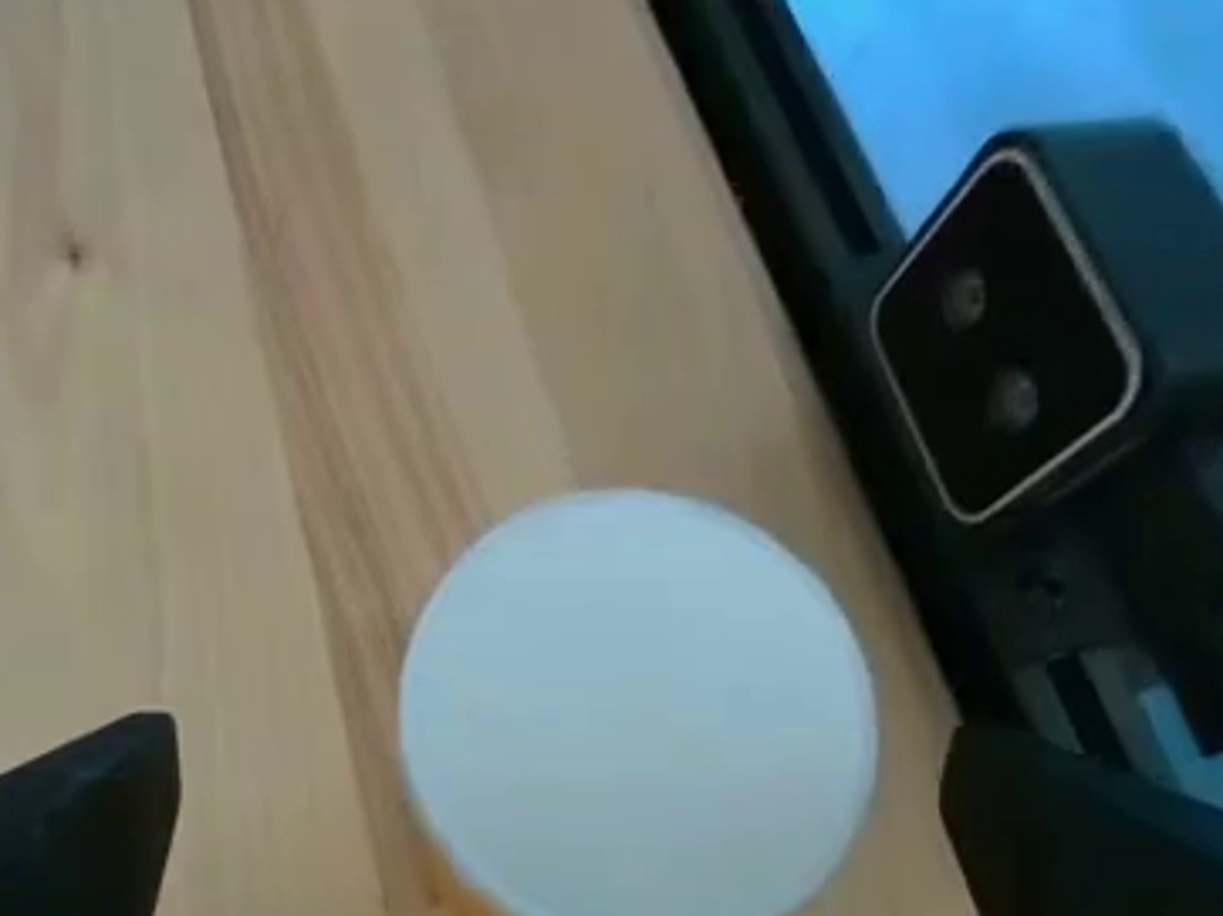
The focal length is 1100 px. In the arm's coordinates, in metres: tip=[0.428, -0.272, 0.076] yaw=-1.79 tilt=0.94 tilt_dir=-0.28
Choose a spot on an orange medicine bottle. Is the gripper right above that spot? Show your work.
Orange medicine bottle: at (643, 785)
Going straight down, the gripper lands at: (563, 775)
Error right in the image ≈ 0.008 m
Error up in the image ≈ -0.002 m
Image right, in the arm's axes = (cos(yaw), sin(yaw)) = (cos(-1.79), sin(-1.79)) = (-0.217, -0.976)
Image up, in the arm's axes = (-sin(yaw), cos(yaw)) = (0.976, -0.217)
Move = error right × image right + error up × image up = 0.008 × (-0.217, -0.976) + (-0.002) × (0.976, -0.217) = (-0.004, -0.007) m
Target = tip + move = (0.428, -0.272) + (-0.004, -0.007) = (0.424, -0.279) m
Length of the move = √((-0.004)² + (-0.007)²) = 0.008 m
Lined up (within 0.02 m)? 0.008 < 0.02, so yes
